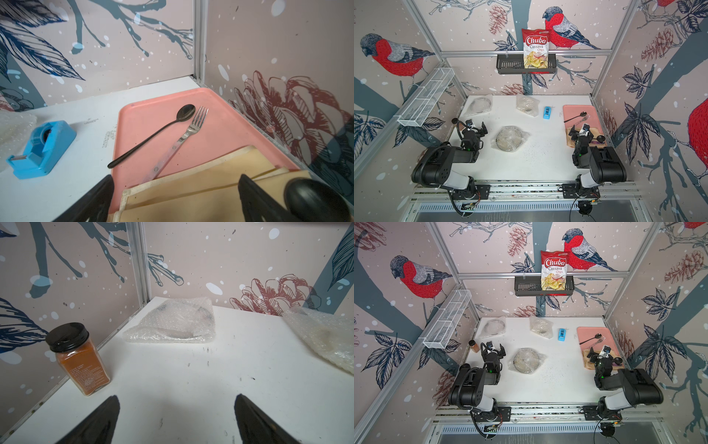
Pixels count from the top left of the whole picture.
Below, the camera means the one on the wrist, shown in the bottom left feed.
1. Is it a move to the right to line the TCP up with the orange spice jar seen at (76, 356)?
No.
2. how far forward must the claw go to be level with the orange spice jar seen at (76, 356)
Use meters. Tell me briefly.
About 0.070 meters.
